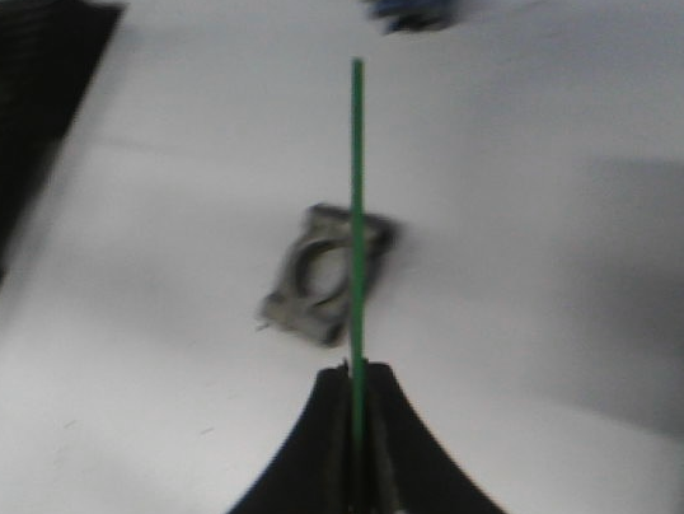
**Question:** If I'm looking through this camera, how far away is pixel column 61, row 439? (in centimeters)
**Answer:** Roughly 32.5 centimeters.

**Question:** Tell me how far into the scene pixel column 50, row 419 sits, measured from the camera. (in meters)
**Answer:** It's about 0.333 meters away.

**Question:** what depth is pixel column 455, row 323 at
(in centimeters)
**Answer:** Looks like 23.6 centimeters.

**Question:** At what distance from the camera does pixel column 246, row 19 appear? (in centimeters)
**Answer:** 34.8 centimeters.

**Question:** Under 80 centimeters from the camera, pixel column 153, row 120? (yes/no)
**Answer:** Yes.

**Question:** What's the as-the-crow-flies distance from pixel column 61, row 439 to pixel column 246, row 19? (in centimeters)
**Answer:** Roughly 24.3 centimeters in a straight line.

